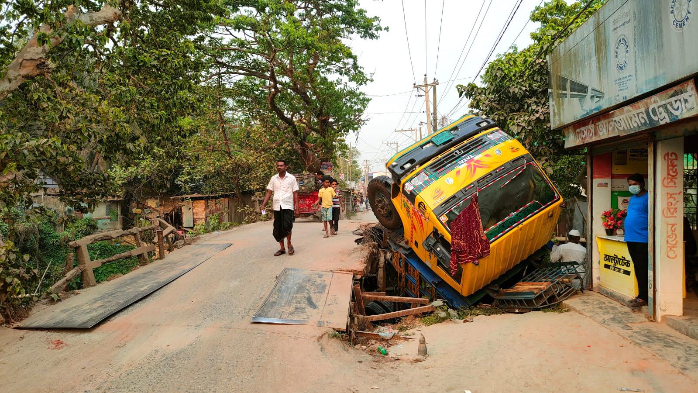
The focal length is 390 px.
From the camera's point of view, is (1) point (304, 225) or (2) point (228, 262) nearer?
(2) point (228, 262)

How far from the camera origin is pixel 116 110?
18.0 feet

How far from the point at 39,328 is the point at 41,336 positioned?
278 millimetres

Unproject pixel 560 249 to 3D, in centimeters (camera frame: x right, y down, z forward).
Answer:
(398, 101, 731)

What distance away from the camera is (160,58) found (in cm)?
643

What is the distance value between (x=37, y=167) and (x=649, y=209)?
7832 mm

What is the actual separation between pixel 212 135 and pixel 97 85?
13.7m

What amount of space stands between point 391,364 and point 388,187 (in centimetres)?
377

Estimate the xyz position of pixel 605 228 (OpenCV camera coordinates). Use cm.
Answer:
(416, 52, 629)

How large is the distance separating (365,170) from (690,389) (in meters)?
76.2

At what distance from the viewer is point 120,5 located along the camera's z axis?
6.53m

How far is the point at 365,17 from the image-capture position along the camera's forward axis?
18.9m

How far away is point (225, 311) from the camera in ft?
17.5

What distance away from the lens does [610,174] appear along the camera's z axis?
652cm

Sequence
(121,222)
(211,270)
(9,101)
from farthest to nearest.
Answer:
(121,222), (211,270), (9,101)

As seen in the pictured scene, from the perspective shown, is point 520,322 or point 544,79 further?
point 544,79

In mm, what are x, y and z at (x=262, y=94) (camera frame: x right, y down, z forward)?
(-4553, -5347, 20453)

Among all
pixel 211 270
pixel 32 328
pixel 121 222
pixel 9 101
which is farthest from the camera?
pixel 121 222

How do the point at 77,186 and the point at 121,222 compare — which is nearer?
the point at 77,186

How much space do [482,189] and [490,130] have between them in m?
1.44

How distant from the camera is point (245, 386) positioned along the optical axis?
139 inches

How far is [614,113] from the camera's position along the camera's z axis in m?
5.45

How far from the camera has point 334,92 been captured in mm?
20328
